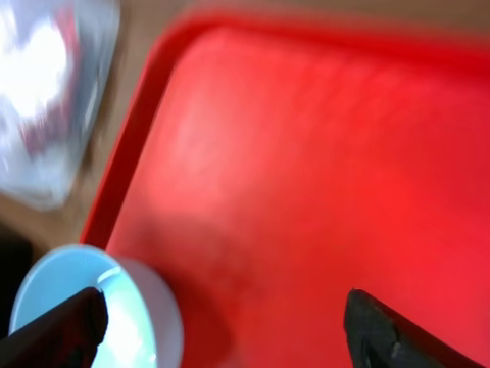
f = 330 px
You point straight at the red tray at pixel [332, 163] after moving 6.1 cm right and 0.4 cm up.
Depth-wise, along the approach, the red tray lies in front of the fingers by 10.4 cm.
